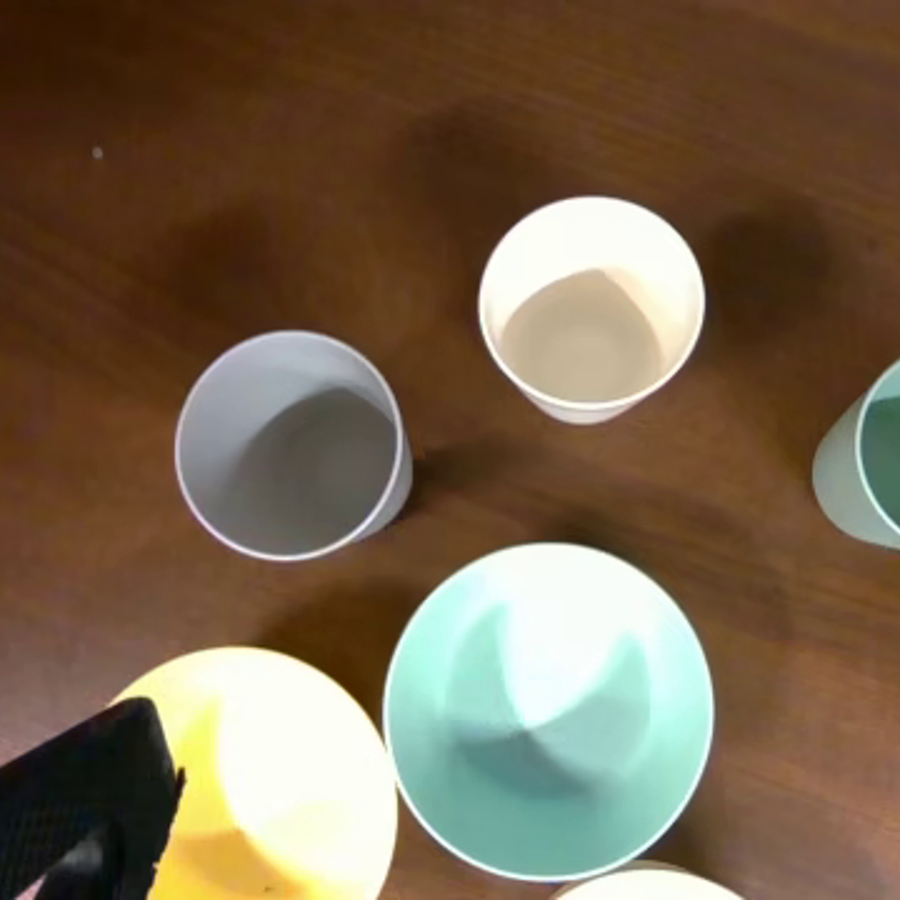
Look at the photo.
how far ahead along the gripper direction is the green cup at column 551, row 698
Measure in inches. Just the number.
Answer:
7.4
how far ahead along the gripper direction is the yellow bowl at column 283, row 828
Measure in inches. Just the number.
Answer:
6.2
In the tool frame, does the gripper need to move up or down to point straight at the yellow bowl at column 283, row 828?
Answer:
down
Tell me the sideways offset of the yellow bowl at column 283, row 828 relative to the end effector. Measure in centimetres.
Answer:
11.6 left
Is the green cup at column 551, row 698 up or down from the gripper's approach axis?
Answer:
down
